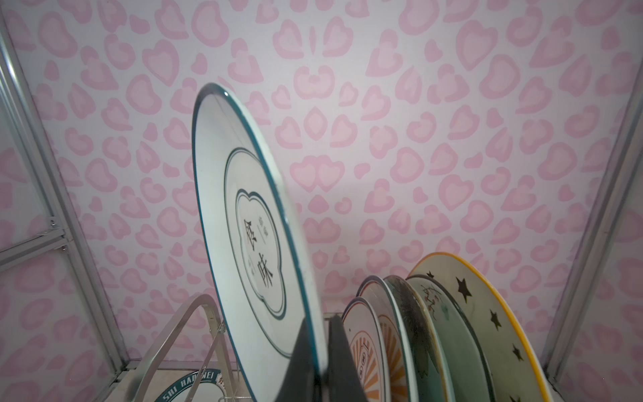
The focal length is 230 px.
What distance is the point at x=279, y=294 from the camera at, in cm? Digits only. 14.4
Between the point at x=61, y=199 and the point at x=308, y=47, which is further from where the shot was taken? point at x=61, y=199
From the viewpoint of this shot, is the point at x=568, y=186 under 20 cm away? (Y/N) N
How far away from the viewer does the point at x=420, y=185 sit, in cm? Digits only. 49.4
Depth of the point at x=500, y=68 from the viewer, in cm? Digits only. 42.3
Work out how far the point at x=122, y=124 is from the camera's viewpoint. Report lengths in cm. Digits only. 48.0
